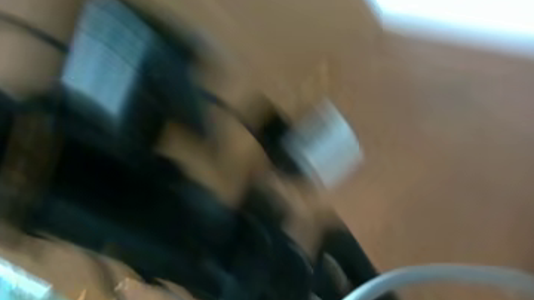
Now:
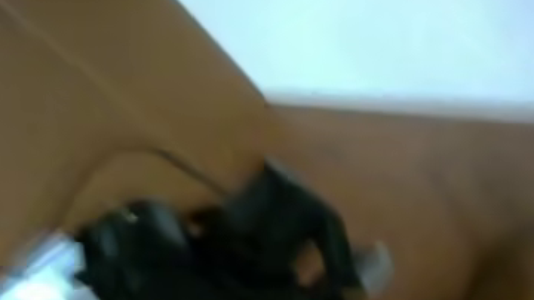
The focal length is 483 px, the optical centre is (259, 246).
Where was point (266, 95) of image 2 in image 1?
[383, 21]
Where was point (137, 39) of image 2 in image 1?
out of view
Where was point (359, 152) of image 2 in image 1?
[488, 107]
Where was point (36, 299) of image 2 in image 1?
moved
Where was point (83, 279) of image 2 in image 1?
moved
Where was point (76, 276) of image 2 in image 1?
moved
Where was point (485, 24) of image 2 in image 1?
out of view
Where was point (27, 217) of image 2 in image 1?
hidden
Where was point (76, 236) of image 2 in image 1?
moved
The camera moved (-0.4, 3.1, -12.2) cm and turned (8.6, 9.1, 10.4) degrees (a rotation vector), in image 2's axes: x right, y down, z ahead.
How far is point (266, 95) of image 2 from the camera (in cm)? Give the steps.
Same point in image 1: (383, 21)
Lens distortion: small
With the camera's turn undone = (383, 21) rotated by (-8.6, -9.1, -10.4) degrees = (267, 97)
Disparity in y = 97 - 95 = 2 px, too small to triangulate
Estimated depth: about 107.7 cm
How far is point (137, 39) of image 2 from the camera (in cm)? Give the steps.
Same point in image 1: out of view, so can't triangulate
Estimated depth: about 90.1 cm
